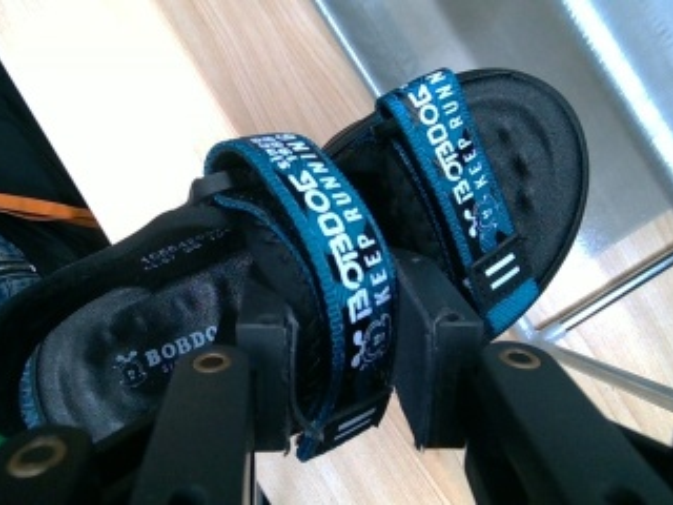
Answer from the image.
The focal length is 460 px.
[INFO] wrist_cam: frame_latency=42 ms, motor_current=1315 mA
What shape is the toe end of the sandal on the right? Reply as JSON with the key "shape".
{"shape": "rounded"}
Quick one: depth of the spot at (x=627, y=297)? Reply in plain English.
Looks like 13.3 in.
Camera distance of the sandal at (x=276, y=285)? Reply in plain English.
Approximately 3.4 in.
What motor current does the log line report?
The log line reports a motor current of 1315 mA.
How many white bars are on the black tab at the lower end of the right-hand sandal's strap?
Two white bars
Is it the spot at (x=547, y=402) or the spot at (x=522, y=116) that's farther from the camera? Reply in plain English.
That's the spot at (x=522, y=116).
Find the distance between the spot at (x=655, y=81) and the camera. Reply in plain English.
5.3 in from the camera.
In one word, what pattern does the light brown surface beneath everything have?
Woodgrain
